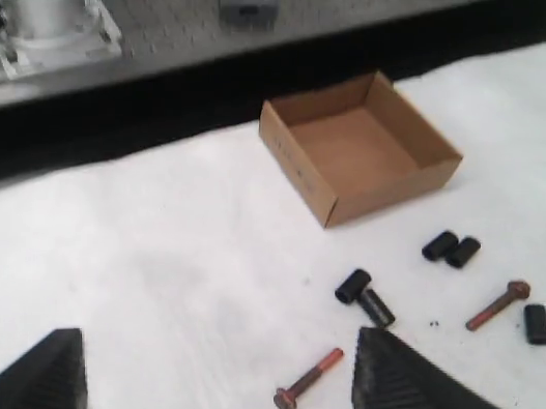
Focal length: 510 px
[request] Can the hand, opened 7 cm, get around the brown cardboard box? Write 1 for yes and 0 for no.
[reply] 0
